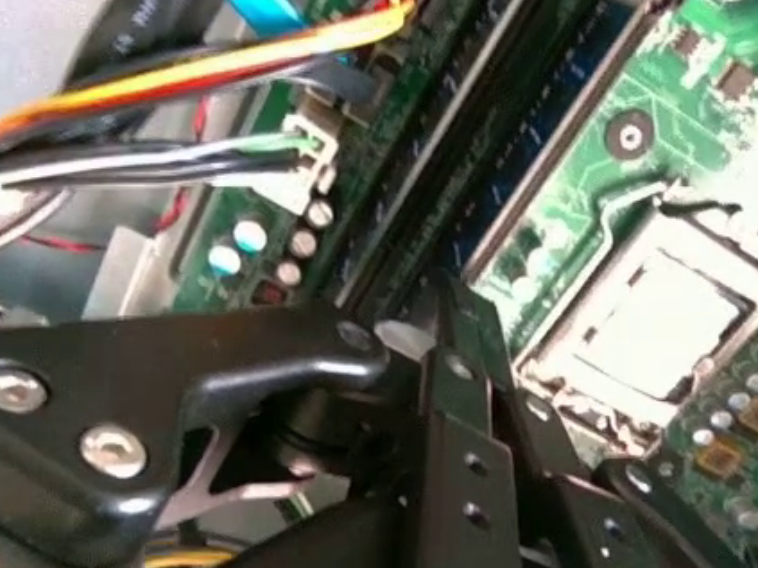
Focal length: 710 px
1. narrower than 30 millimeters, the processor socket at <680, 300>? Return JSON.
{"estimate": false}
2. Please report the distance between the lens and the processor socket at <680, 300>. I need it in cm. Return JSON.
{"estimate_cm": 18.7}
